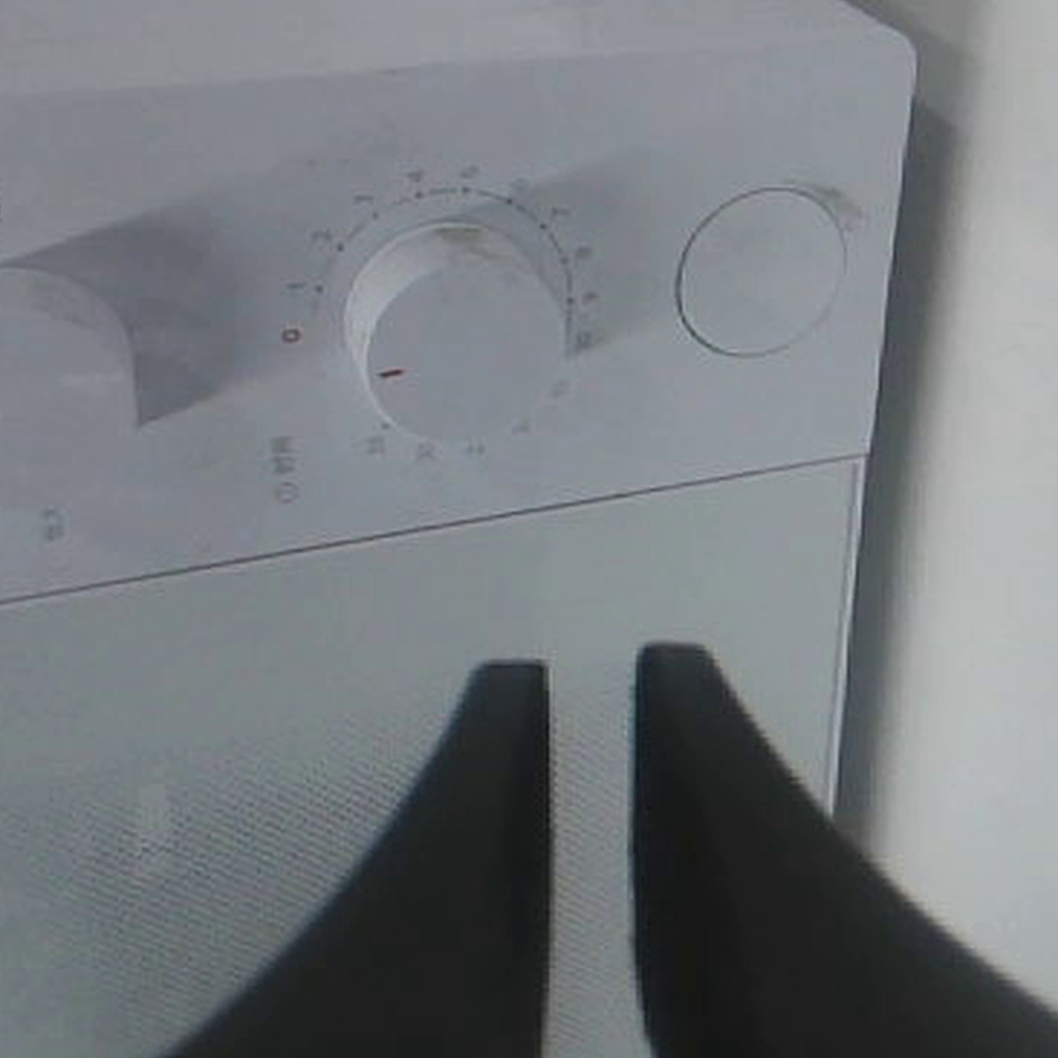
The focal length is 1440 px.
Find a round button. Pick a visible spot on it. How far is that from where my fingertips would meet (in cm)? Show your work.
Where the fingertips would meet: at (619, 871), depth ≈ 11.6 cm
Round button: at (761, 270), depth ≈ 28.1 cm
Ahead = object depth - fingertip depth = 28.1 - 11.6 = 16.5 cm
Right of the fingertips ≈ 3.5 cm
Down from the fingertips ≈ -6.1 cm
Total distance = √(ahead² + right² + down²) = √(16.5² + 3.5² + (-6.1)²) = 17.9 cm
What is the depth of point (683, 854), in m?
0.084
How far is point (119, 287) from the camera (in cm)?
24.1
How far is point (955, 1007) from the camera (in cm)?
6.7
